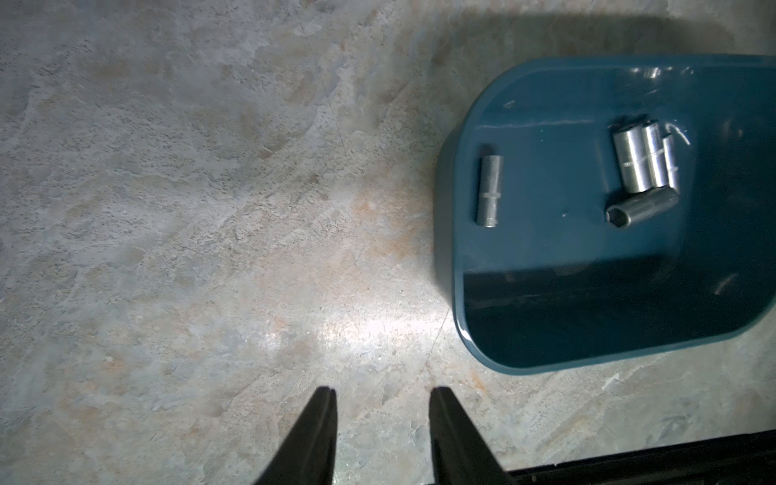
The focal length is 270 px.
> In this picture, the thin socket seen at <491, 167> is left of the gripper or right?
Right
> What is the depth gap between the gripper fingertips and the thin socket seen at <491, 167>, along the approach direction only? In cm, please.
13.7 centimetres
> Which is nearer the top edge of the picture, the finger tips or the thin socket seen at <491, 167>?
The thin socket seen at <491, 167>
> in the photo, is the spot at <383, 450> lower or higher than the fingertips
Lower
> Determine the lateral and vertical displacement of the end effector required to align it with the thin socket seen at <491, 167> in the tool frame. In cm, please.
Right: 7.8 centimetres / up: 4.7 centimetres
